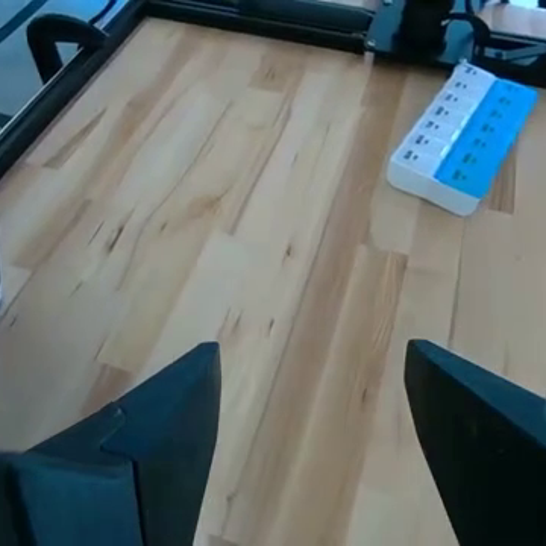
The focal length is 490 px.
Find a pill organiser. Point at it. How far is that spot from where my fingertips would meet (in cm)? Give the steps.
Where the fingertips would meet: pixel (319, 364), depth ≈ 11.0 cm
Pill organiser: pixel (466, 131), depth ≈ 48.9 cm
Ahead = object depth − fingertip depth = 48.9 − 11.0 = 37.9 cm
Right of the fingertips ≈ 18.3 cm
Down from the fingertips ≈ -16.6 cm
Distance = √(ahead² + right² + down²) = √(37.9² + 18.3² + (-16.6)²) = 45.2 cm
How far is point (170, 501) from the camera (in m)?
0.07
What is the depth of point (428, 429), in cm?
9.4
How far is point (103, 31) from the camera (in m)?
0.61
